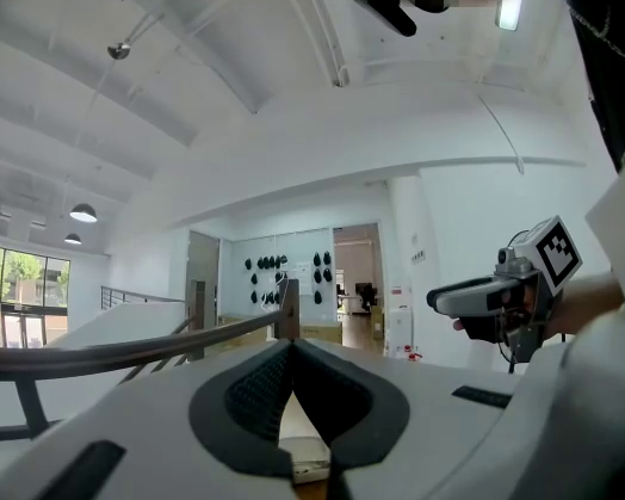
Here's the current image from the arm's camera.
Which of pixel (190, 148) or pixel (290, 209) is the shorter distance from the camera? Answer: pixel (190, 148)
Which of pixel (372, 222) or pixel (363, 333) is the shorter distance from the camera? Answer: pixel (372, 222)
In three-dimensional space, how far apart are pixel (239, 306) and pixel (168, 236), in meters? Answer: 2.07
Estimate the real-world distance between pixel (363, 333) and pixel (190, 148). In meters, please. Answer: 5.15
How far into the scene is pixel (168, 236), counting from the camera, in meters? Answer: 2.58
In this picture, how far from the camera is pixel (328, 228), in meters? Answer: 3.47
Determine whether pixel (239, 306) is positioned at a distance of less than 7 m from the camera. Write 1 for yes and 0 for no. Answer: 1
